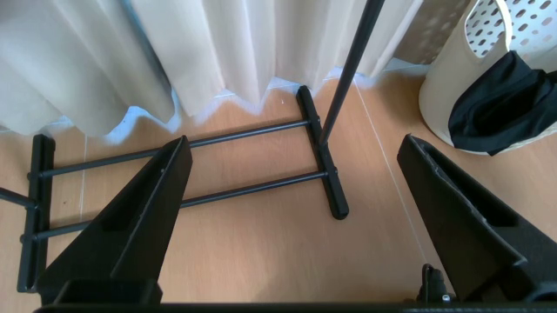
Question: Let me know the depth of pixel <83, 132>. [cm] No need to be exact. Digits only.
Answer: 76

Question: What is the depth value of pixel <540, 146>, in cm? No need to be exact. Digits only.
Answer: 82

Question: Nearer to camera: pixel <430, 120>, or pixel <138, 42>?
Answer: pixel <138, 42>

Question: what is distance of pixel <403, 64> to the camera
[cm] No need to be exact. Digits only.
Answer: 92

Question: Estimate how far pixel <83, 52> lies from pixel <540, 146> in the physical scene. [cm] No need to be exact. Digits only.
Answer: 122

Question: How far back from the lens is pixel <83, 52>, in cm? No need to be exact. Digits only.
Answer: 61

